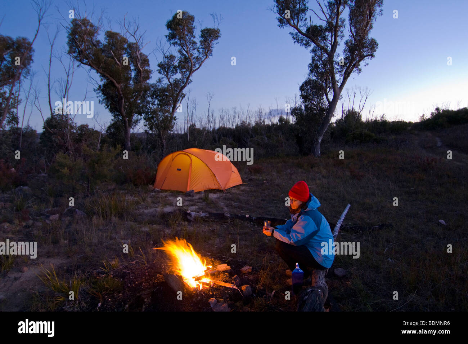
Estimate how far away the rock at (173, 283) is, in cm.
298.4
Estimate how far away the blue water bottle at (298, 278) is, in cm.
301.8
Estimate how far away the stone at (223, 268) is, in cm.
359.2
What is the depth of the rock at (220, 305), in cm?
281.3
